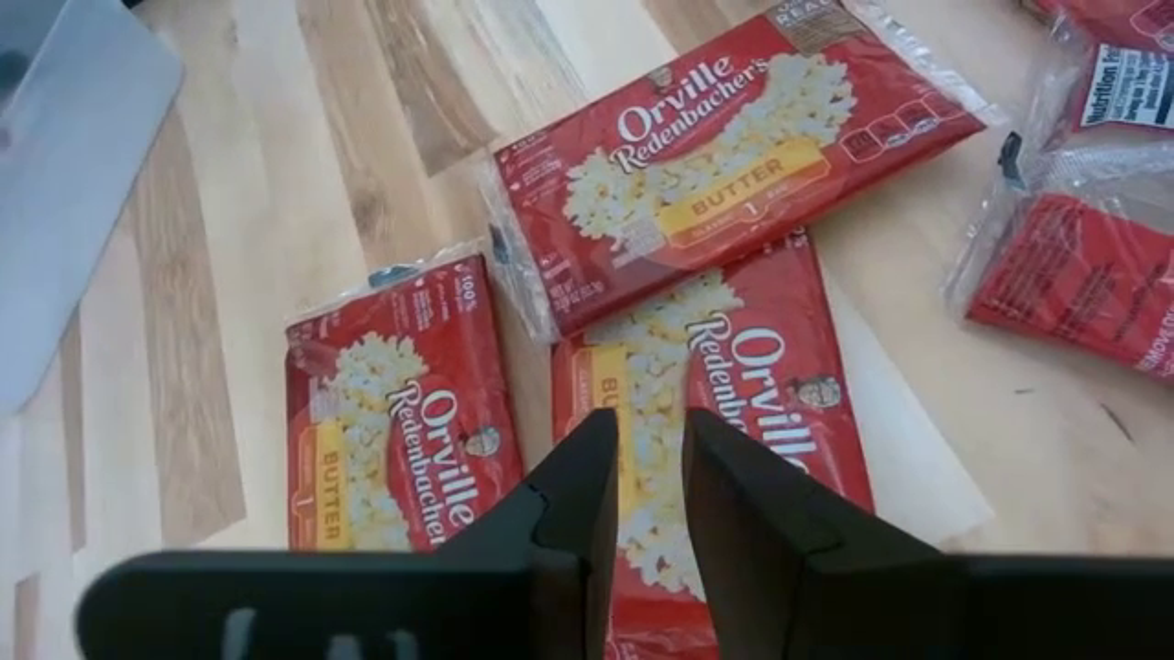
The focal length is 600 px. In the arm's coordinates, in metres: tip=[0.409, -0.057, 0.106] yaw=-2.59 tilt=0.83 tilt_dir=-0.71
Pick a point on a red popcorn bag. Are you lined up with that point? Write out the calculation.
Red popcorn bag: pixel (716, 154)
Going straight down, the gripper lands at: (723, 507)
Gap right in the image ≈ 0.010 m
Gap up in the image ≈ 0.125 m
Image right, in the arm's axes = (cos(yaw), sin(yaw)) = (cos(-2.59), sin(-2.59)) = (-0.852, -0.524)
Image up, in the arm's axes = (-sin(yaw), cos(yaw)) = (0.524, -0.852)
Move = gap right × image right + gap up × image up = 0.010 × (-0.852, -0.524) + 0.125 × (0.524, -0.852) = (0.057, -0.112) m
Goal = tip + move = (0.409, -0.057) + (0.057, -0.112) = (0.466, -0.169) m
Distance to move = √(0.057² + (-0.112)²) = 0.126 m
Lined up (within 0.02 m)? 0.126 ≥ 0.02, so no
